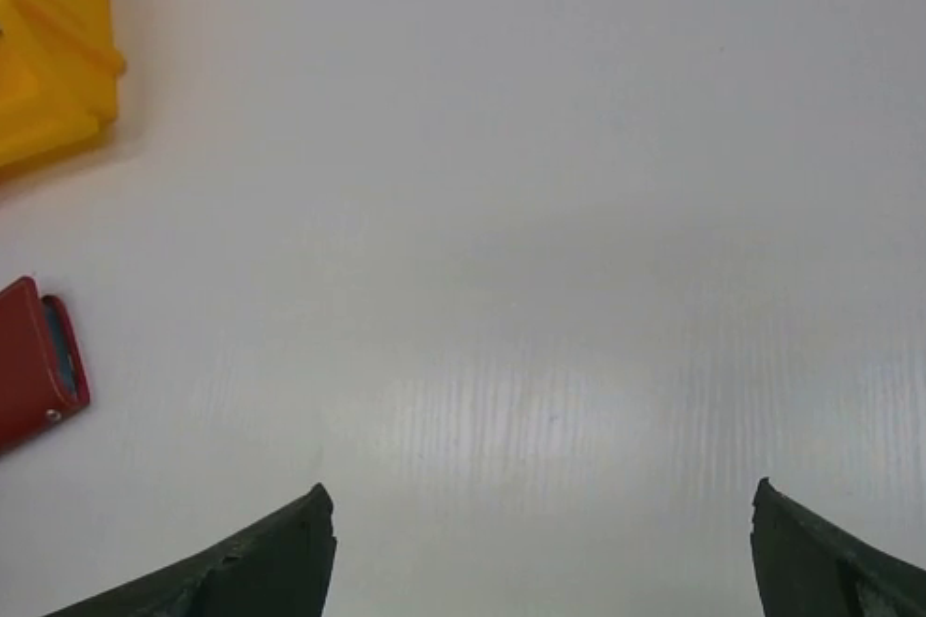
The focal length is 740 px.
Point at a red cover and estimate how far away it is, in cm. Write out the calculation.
Pixel: (17, 395)
Endpoints: (28, 277), (28, 438)
Size in pixels = 438 - 277 = 161 px
Actual size ≈ 8.7 cm
Distance = focal length * actual size / size in pixels = 740 * 8.7 / 161 = 40.0 cm
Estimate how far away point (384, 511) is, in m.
0.338
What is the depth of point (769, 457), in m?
0.294
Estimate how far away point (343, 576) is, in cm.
33.8
